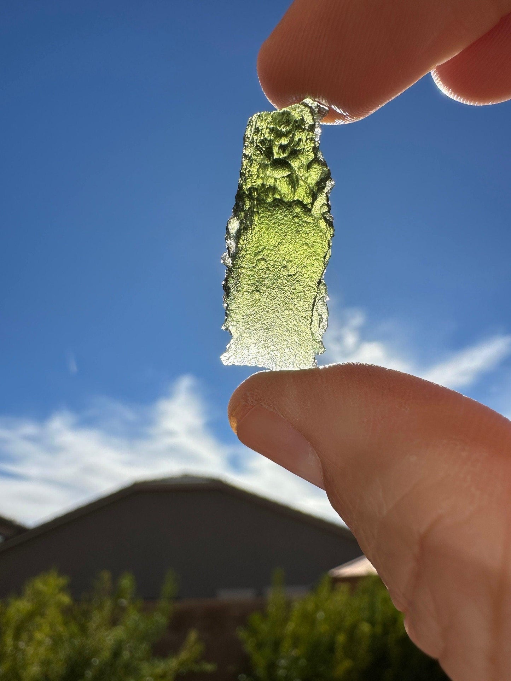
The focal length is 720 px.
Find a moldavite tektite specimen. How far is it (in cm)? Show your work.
Position in the image: (278, 242)
Endpoints: (270, 367), (289, 107)
Size in the image = √((289 − 270)² + (367 − 107)²) = 261 px
Physical size ≈ 3.3 cm
Depth = focal length × physical size / size in the image = 720 × 3.3 / 261 = 9.1 cm
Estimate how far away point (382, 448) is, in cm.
7.2
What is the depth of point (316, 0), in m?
0.090
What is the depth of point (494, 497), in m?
0.068
